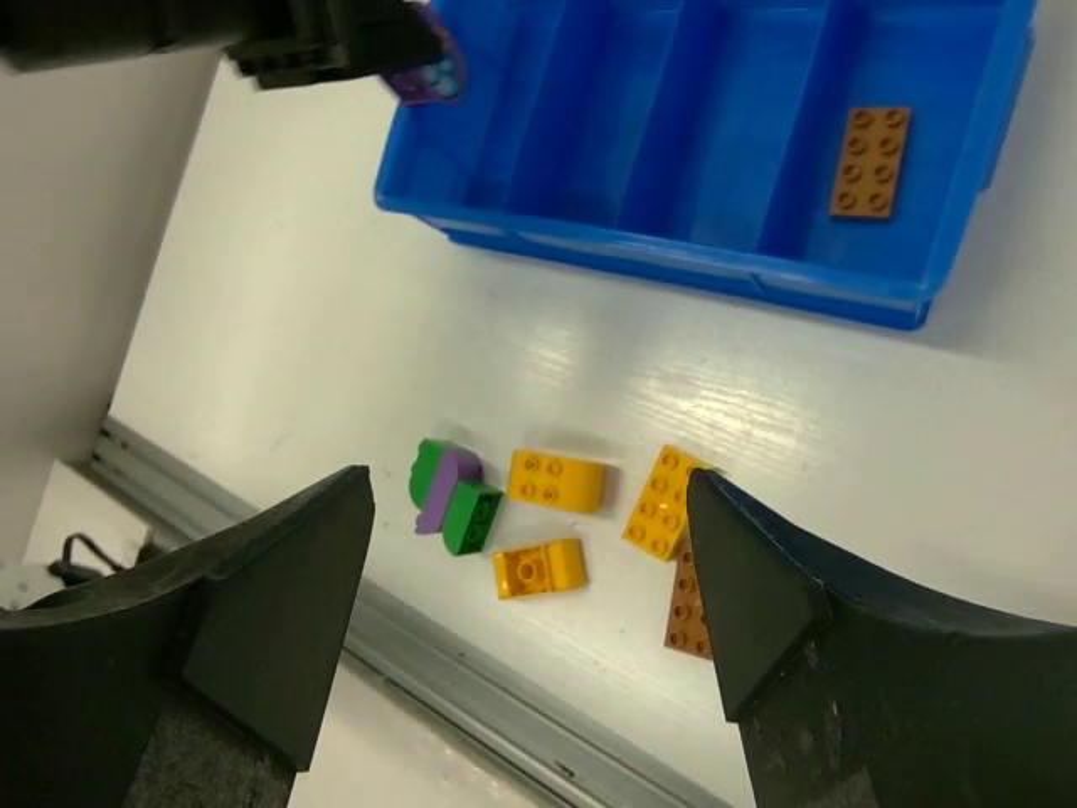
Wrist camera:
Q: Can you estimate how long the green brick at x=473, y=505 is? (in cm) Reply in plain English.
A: 5.1 centimeters end to end.
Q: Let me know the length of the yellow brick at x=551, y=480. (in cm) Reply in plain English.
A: Estimated 5.9 centimeters.
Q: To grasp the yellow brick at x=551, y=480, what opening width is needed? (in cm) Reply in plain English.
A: I'd estimate 3.1 centimeters.
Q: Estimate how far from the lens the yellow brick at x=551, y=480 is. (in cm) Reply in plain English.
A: About 40.9 centimeters from the camera.
